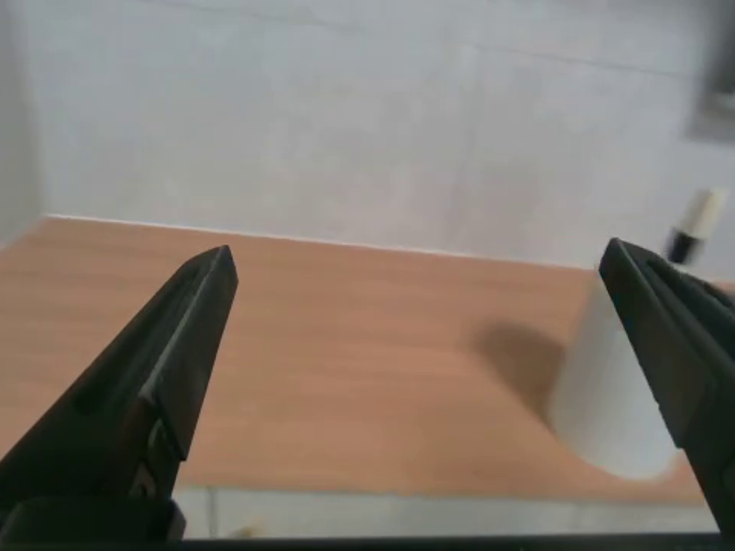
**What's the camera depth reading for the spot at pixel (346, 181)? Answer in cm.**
Around 97.1cm

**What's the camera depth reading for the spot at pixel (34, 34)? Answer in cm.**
Around 83.0cm

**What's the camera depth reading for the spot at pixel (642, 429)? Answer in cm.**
Around 50.8cm

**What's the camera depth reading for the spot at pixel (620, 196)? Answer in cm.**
Around 102.4cm

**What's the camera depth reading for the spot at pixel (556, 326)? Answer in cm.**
Around 81.6cm

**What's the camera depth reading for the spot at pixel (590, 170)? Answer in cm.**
Around 99.3cm

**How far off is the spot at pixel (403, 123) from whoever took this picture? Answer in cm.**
Around 92.8cm

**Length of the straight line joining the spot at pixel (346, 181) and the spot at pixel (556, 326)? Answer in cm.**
Around 47.1cm

